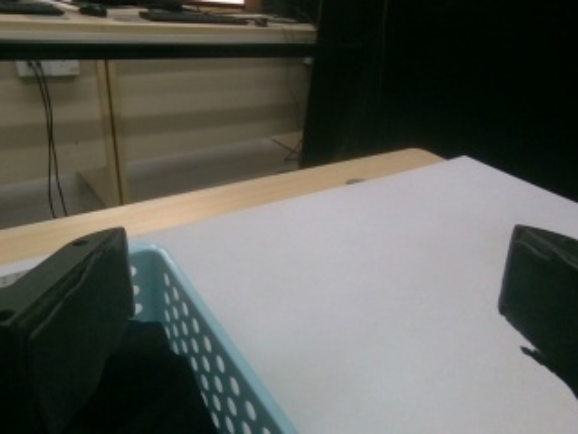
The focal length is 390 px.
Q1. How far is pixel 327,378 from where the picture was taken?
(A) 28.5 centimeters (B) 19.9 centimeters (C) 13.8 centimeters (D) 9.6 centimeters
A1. A

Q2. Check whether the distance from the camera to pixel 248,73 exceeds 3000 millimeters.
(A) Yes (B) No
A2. B

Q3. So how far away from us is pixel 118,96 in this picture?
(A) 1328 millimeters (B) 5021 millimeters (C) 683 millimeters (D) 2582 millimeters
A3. A

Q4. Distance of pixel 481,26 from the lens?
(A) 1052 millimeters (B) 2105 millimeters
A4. A

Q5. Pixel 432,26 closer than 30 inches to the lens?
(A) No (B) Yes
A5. A

